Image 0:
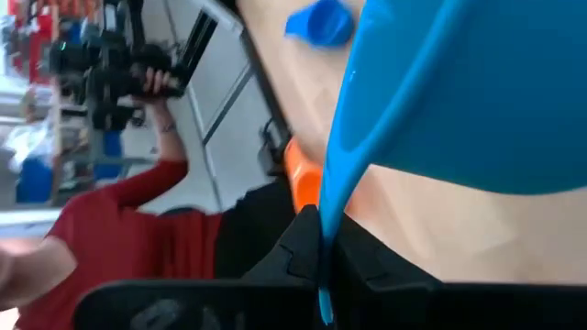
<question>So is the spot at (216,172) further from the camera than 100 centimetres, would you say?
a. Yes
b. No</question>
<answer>a</answer>
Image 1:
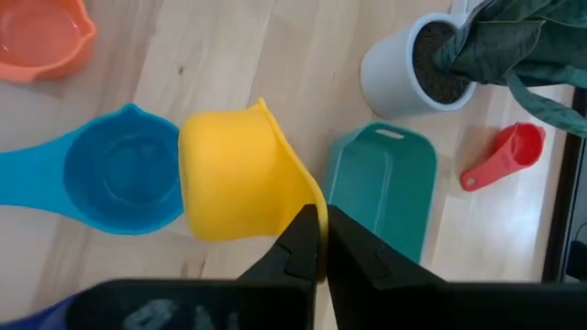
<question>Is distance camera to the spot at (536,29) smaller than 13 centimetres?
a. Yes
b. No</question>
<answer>b</answer>
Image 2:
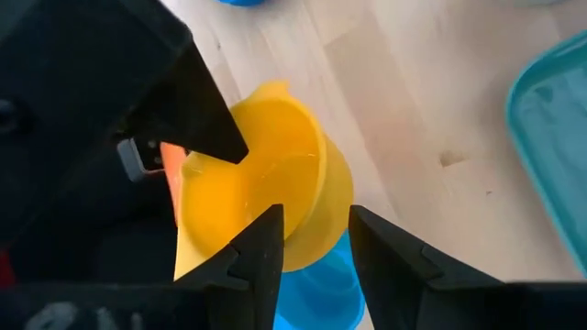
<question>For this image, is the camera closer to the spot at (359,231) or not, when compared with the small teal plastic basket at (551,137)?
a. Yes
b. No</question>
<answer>a</answer>
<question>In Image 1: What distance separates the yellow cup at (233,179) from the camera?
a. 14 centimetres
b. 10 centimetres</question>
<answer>a</answer>
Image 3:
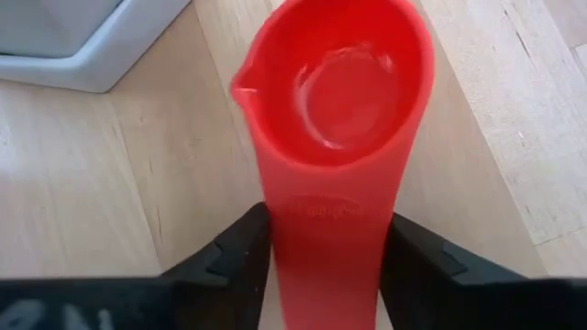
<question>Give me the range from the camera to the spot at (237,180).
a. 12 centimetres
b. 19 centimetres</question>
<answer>a</answer>
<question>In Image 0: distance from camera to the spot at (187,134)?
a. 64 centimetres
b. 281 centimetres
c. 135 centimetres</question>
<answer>b</answer>
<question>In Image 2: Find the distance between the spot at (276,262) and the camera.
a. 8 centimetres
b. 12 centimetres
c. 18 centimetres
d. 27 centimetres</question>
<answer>a</answer>
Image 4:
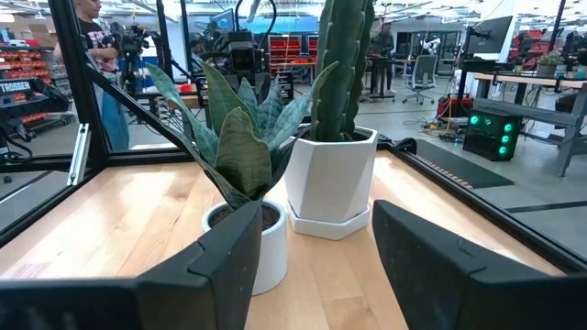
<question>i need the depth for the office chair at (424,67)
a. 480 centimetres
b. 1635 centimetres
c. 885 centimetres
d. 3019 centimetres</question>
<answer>a</answer>
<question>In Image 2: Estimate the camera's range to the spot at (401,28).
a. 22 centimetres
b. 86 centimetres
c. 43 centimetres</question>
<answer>a</answer>
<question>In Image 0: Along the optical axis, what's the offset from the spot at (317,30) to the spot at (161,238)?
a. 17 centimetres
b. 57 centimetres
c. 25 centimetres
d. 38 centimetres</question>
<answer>c</answer>
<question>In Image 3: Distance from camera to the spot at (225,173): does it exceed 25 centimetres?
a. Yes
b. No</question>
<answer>b</answer>
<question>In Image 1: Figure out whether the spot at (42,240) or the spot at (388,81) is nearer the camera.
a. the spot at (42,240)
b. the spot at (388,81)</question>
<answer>a</answer>
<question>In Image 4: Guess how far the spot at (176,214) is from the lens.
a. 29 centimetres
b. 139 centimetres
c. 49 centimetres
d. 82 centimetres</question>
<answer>c</answer>
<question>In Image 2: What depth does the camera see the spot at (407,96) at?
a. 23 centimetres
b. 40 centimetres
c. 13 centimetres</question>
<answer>a</answer>
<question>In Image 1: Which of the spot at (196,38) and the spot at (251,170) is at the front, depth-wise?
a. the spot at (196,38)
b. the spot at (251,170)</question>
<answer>b</answer>
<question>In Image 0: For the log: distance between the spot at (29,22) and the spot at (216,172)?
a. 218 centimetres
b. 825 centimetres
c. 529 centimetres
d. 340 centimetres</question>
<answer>a</answer>
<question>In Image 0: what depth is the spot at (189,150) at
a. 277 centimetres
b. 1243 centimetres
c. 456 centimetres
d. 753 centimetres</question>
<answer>a</answer>
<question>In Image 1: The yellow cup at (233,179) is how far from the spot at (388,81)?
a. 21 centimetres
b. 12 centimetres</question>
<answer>a</answer>
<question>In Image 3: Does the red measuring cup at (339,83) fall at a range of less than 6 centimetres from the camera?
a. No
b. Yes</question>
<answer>a</answer>
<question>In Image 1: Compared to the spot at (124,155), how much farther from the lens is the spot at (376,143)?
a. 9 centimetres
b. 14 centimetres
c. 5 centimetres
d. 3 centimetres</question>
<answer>a</answer>
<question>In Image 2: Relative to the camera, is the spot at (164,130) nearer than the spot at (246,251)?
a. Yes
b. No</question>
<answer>b</answer>
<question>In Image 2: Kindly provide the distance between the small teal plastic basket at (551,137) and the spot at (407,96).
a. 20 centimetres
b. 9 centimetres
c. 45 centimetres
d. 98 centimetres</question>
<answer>b</answer>
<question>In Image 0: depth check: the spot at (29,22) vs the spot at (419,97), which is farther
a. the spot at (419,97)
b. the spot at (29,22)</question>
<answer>b</answer>
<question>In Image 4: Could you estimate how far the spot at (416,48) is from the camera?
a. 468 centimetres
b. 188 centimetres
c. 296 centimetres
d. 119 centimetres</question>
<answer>a</answer>
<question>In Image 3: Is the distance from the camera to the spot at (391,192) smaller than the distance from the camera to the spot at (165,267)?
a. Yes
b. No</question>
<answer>a</answer>
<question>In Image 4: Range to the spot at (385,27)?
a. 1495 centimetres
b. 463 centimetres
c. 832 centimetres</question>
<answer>b</answer>
